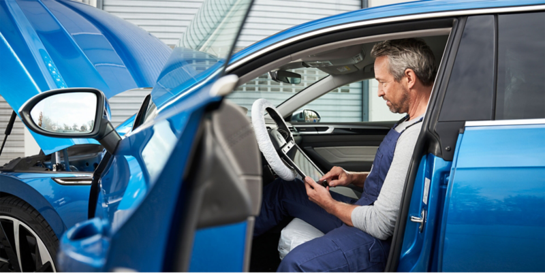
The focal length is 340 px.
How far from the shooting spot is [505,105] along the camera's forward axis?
103 cm

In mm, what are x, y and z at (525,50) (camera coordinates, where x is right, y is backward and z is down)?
(779, -1047, -264)

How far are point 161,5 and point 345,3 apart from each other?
10.2 ft

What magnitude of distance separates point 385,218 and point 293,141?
0.79 m

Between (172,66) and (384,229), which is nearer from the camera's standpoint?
(172,66)

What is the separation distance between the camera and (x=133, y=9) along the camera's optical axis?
18.0 feet

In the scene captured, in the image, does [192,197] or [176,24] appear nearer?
[192,197]

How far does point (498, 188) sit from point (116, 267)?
99 cm

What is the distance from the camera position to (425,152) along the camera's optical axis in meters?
1.10

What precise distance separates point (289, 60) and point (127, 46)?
1.12 m

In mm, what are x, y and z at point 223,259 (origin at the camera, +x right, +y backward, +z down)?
(-81, -559, 203)

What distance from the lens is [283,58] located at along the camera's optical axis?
125 cm

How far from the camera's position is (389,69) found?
4.73 feet

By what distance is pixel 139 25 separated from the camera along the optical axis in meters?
5.54

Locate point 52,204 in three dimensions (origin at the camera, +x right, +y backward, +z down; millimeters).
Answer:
(-997, -1544, 309)

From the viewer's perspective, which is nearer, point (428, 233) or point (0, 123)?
point (428, 233)

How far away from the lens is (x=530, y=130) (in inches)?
38.6

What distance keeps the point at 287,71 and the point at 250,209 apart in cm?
188

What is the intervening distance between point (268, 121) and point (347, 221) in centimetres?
108

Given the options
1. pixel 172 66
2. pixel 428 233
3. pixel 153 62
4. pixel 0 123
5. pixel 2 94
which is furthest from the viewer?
pixel 0 123

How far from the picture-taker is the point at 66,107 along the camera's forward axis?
110cm

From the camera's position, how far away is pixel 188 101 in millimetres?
525

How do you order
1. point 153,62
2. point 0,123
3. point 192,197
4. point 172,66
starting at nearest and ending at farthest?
point 192,197, point 172,66, point 153,62, point 0,123
